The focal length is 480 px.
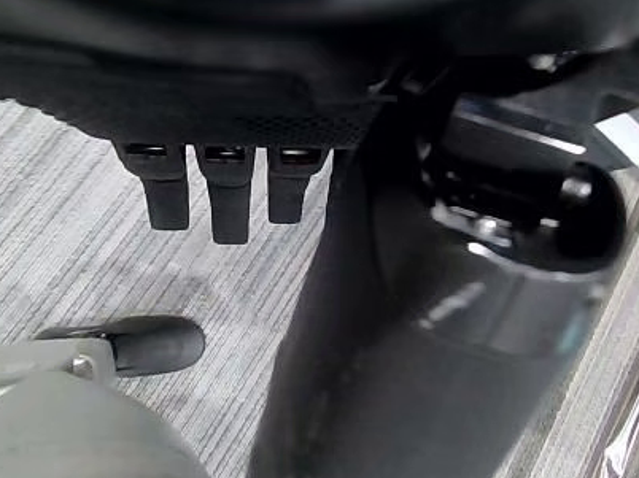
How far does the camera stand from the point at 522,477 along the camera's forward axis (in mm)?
738

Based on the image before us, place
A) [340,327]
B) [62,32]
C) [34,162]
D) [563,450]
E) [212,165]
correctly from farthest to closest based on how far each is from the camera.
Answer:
[563,450] > [34,162] > [212,165] > [340,327] > [62,32]

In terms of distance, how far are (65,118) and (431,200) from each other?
0.058m

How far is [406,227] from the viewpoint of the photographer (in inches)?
2.55

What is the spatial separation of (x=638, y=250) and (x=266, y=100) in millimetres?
953

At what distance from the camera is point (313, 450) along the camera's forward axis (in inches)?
3.42

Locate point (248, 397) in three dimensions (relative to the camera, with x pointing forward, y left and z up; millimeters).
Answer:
(610, 90, -201)

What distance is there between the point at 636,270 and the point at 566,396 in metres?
0.248

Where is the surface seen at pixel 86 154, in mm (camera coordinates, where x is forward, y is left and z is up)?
(573, 284, 103)

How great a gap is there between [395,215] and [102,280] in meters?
0.569

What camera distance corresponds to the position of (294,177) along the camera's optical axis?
14.5cm

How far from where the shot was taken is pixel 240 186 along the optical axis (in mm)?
163

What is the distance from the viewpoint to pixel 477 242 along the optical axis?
6.3cm

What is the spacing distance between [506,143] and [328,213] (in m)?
0.027

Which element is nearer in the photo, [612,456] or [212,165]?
[212,165]

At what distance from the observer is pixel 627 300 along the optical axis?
33.04 inches

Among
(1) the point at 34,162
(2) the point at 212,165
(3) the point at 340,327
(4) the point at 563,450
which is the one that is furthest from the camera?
(4) the point at 563,450

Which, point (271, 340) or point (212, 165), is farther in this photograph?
point (271, 340)

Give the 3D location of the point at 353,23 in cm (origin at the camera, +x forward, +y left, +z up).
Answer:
(5.3, -0.4, 2.3)

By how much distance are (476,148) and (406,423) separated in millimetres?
42

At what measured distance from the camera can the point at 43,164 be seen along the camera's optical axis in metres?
0.554

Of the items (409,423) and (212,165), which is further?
(212,165)

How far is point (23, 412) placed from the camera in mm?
193
